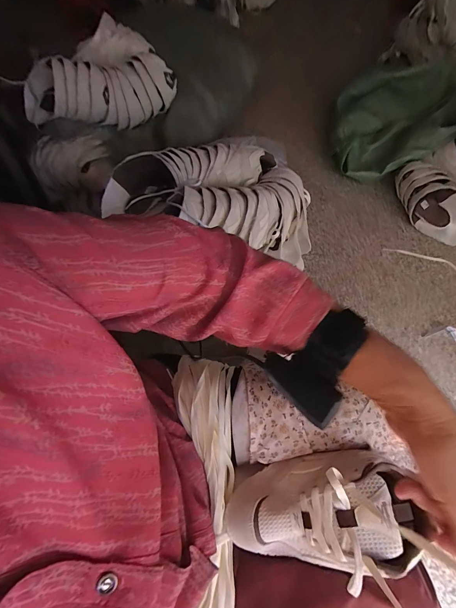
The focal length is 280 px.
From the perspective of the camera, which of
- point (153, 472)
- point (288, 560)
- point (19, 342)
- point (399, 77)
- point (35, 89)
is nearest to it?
point (19, 342)

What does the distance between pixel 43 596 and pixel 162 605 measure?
11.1 cm

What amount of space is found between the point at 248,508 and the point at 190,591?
0.092m

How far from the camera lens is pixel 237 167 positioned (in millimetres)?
649

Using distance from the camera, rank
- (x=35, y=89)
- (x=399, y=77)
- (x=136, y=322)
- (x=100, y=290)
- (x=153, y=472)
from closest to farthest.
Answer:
(x=100, y=290) < (x=153, y=472) < (x=136, y=322) < (x=35, y=89) < (x=399, y=77)

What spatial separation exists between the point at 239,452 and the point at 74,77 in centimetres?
86.8

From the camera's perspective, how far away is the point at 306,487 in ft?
1.032

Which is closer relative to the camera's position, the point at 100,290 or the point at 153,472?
the point at 100,290

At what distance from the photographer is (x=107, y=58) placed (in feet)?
2.292

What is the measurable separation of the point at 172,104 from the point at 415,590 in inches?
40.67

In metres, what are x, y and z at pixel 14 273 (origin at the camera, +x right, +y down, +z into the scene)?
(-0.113, -0.016, 0.152)

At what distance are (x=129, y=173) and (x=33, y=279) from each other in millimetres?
531

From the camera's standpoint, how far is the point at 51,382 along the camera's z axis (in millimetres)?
185

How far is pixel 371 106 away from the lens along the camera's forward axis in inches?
41.63

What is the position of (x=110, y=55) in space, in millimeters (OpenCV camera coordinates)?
(-273, -576, 696)

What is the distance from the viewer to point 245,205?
57.5 cm

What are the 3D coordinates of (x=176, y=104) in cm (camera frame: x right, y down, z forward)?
(-13.6, -52.7, 78.3)

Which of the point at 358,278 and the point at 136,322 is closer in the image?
the point at 136,322

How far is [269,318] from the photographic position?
0.803ft

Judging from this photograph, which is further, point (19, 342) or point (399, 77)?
point (399, 77)

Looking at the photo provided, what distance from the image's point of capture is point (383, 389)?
8.18 inches

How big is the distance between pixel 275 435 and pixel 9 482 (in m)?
0.271

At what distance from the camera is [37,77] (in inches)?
29.06
